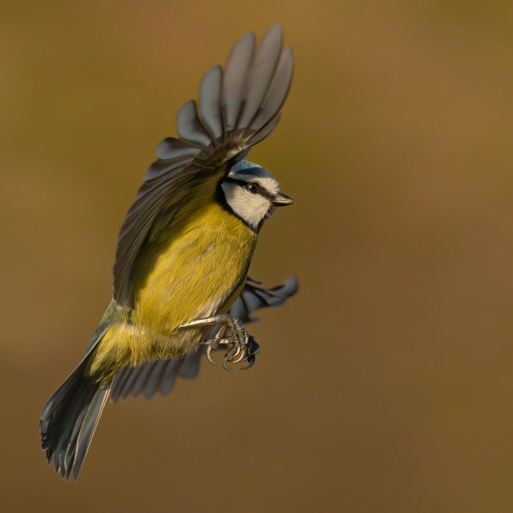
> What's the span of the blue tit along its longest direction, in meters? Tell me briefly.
Looks like 0.153 meters.
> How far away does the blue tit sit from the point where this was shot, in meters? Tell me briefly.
It's about 0.296 meters away.
